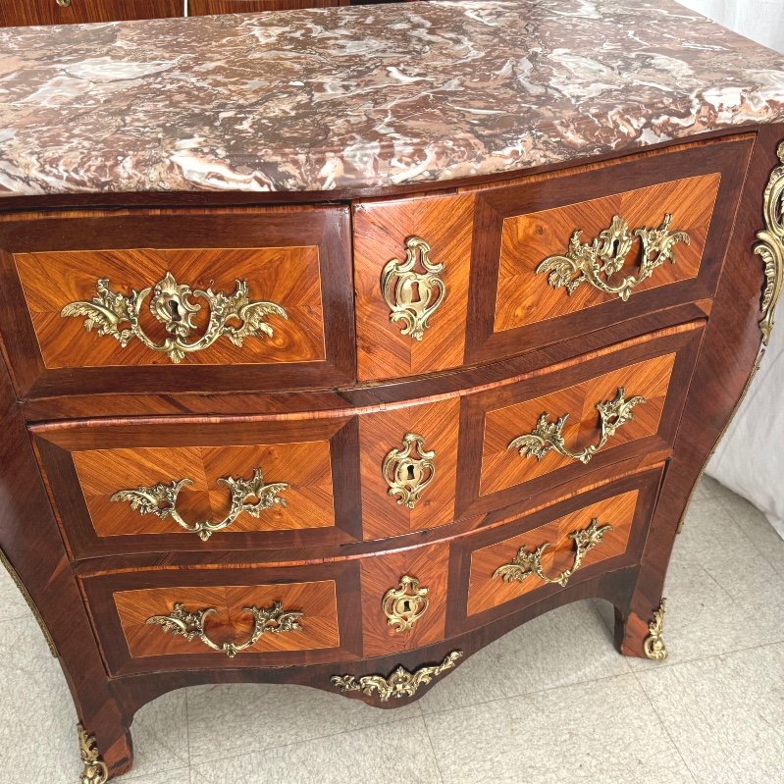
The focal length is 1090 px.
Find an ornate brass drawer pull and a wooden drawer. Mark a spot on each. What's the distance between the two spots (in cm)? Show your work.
Ornate brass drawer pull: at (175, 314), depth ≈ 110.4 cm
Wooden drawer: at (512, 243), depth ≈ 113.6 cm
Gap in the image plane ≈ 35.2 cm
Depth gap = 113.6 - 110.4 = 3.2 cm
Total distance = √(gap in the image plane² + depth gap²) = √(35.2² + 3.2²) = 35.3 cm
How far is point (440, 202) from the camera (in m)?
1.08
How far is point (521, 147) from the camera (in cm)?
104.0
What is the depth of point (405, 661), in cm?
149.5
